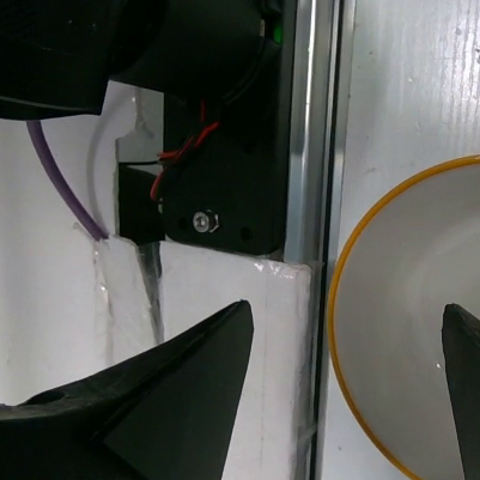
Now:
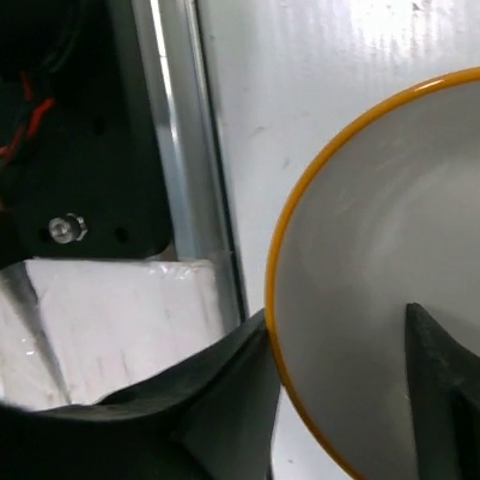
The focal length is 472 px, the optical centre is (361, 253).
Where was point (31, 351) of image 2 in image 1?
[145, 315]
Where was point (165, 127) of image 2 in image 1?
[297, 156]
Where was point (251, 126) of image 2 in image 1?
[366, 166]
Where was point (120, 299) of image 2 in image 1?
[228, 286]
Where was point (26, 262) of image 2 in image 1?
[161, 243]
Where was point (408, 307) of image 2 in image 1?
moved
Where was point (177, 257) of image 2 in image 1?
[283, 259]
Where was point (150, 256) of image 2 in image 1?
[262, 255]
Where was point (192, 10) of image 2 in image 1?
[336, 72]
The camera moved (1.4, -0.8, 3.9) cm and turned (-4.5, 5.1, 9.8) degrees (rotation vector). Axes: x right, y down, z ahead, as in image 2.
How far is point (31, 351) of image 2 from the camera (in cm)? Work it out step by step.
Same point in image 1: (145, 315)
Lens distortion: too large to triangulate
Depth ~ 21.6 cm
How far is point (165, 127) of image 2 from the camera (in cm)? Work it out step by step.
Same point in image 1: (297, 156)
Lens distortion: small
Corrected for the turn = (297, 156) rotated by (4.5, -5.1, -9.8) degrees = (233, 131)
Shift in x = 233 - 165 = 68 px
Pixels from centre = 233 - 361 = -128 px
Depth = (focal length * move right - pixels from centre * move ahead) / shift = (472 * 1.4 - (-128) * 3.9) / 68 = (660.8 - (-499.2)) / 68 = 1160 / 68 = 17.1 cm
